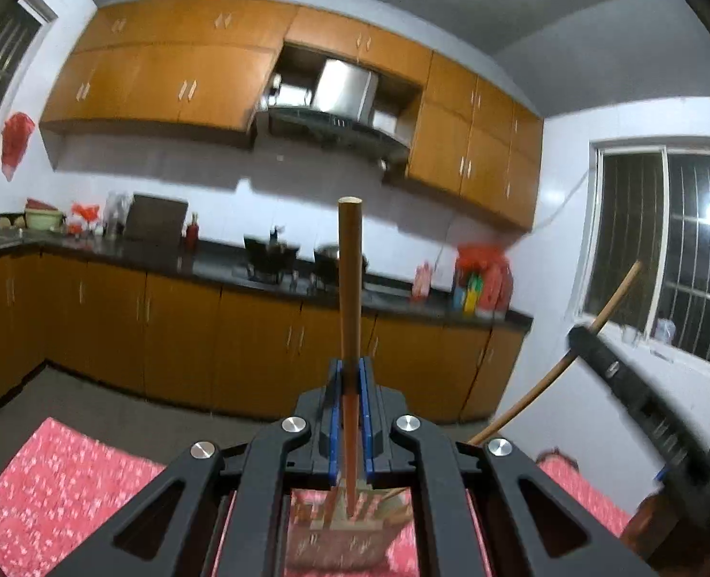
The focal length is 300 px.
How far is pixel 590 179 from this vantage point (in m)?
1.42

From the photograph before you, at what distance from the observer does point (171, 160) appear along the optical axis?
149.3 centimetres

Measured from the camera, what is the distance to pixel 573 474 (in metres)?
0.51

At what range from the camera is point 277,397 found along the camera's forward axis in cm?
139.8

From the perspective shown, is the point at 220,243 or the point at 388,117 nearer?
the point at 220,243

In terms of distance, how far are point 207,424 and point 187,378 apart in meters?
0.26

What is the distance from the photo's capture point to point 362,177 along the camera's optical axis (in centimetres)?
187.2

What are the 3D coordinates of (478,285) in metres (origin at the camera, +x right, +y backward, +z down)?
(0.896, -2.020, -0.021)

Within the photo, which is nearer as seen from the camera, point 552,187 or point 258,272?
point 258,272

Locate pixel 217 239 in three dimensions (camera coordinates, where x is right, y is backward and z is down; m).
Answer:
(-0.853, -1.679, -0.307)

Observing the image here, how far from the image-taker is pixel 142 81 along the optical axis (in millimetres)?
1018

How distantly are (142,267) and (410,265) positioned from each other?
1.68m

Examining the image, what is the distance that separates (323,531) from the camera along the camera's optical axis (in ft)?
0.73

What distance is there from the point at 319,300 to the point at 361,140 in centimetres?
90.6

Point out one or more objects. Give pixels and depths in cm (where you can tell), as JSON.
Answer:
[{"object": "dark kitchen counter", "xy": [218, 268]}, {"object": "utensil holder", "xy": [347, 532], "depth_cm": 23.0}, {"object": "wooden chopstick", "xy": [350, 278], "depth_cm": 9.0}, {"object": "red patterned cloth", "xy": [64, 498]}]

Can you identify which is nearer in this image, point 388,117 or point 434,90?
point 434,90

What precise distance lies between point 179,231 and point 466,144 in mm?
1871

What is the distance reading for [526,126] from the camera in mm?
1747
